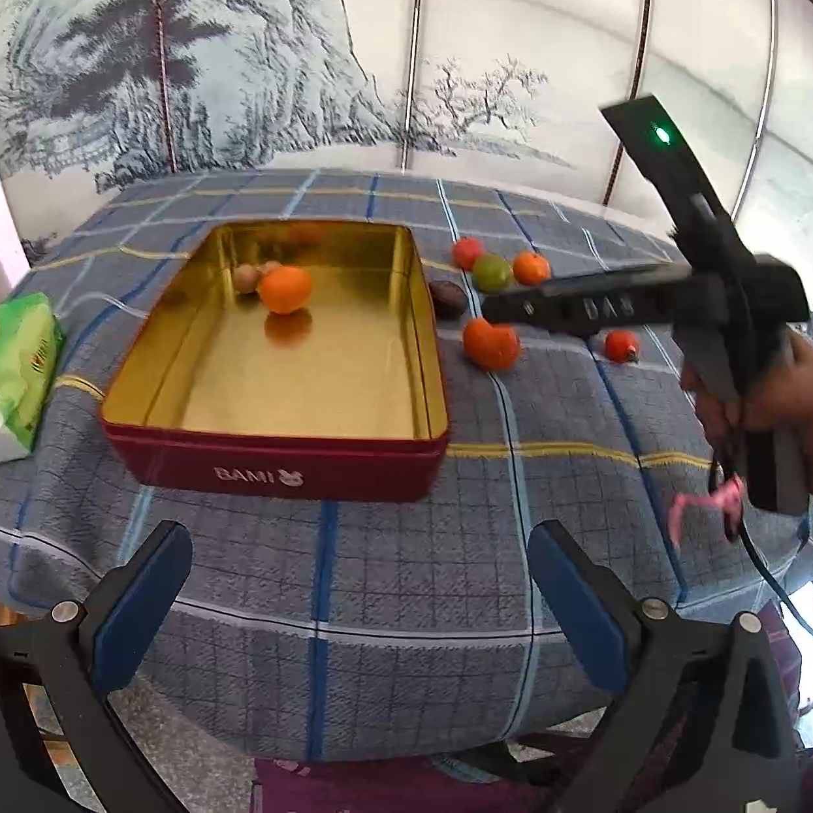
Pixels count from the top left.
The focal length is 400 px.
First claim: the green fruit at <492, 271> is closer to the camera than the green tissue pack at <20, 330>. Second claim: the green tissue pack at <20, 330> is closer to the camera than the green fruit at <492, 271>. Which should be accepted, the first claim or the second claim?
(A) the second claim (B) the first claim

(A) the second claim

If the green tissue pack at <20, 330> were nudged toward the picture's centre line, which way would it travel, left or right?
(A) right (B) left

(A) right

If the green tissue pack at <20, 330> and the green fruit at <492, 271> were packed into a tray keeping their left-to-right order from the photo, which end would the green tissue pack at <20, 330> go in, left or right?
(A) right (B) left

(B) left

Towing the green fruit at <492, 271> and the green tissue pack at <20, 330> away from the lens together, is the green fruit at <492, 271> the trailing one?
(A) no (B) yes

(A) no

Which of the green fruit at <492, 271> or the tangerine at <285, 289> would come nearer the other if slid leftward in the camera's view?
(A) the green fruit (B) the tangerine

(A) the green fruit

